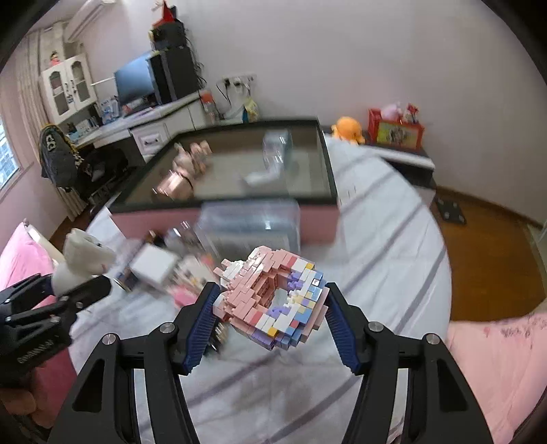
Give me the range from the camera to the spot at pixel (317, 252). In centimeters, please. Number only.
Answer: 20.5
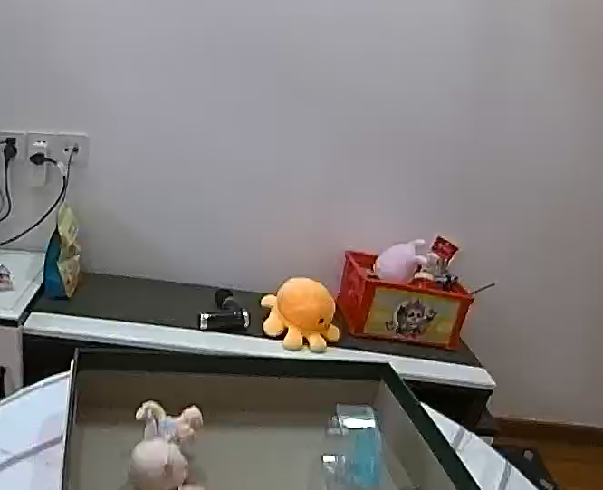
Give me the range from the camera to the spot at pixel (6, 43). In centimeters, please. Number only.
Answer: 126.3
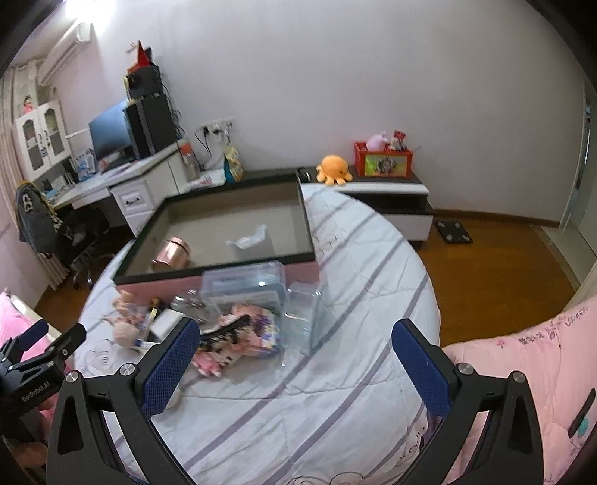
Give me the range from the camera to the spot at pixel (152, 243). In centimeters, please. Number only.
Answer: 35.7
